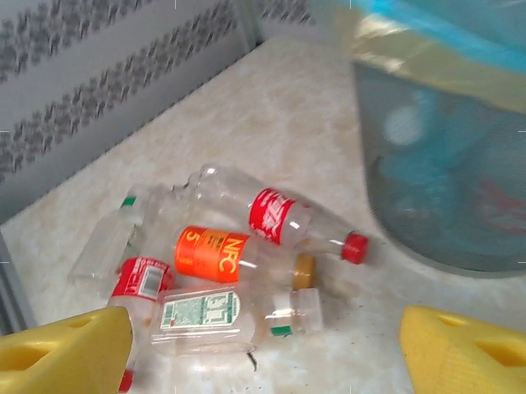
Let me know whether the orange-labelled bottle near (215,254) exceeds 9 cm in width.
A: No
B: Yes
A

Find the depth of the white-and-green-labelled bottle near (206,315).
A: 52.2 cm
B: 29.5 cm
B

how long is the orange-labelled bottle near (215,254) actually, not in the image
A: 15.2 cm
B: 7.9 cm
A

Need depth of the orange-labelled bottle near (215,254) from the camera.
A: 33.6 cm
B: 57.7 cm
A

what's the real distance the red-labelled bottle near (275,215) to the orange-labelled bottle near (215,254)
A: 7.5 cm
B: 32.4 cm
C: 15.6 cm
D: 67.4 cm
A

